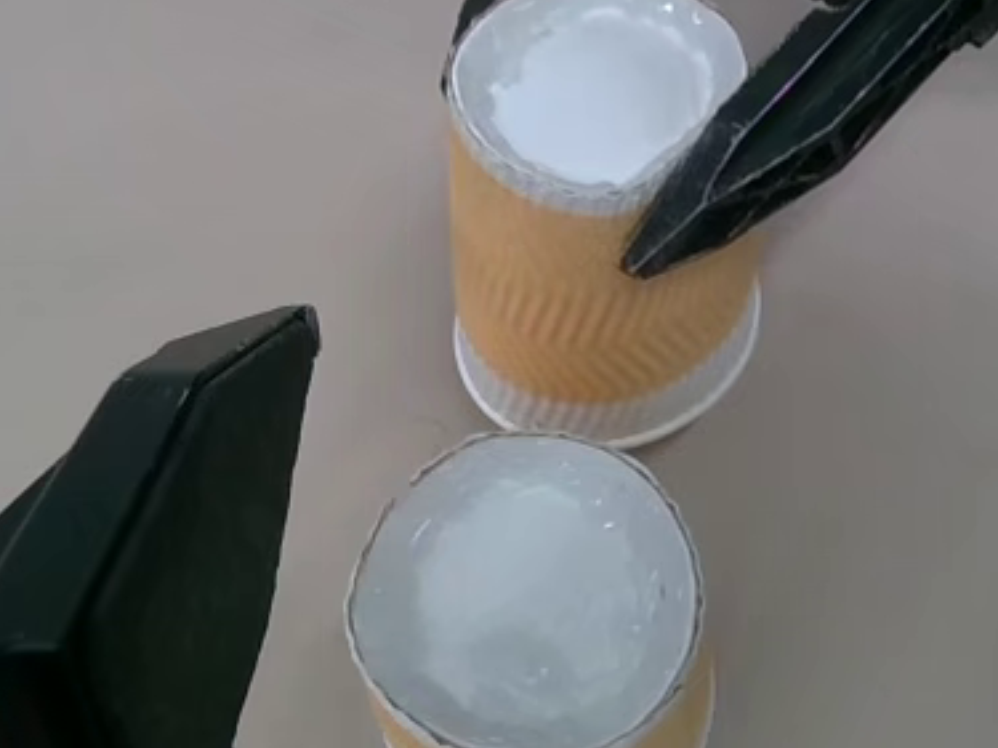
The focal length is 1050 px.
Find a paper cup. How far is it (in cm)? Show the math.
Pixel: (533, 661)
Edges: (373, 704), (701, 585)
Size in the image = √((701 − 373)² + (704 − 585)²) = 349 px
Actual size ≈ 5.1 cm
Depth = focal length × actual size / size in the image = 1050 × 5.1 / 349 = 15.3 cm
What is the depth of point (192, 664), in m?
0.07
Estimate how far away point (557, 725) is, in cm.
14.6
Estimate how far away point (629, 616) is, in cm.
15.5
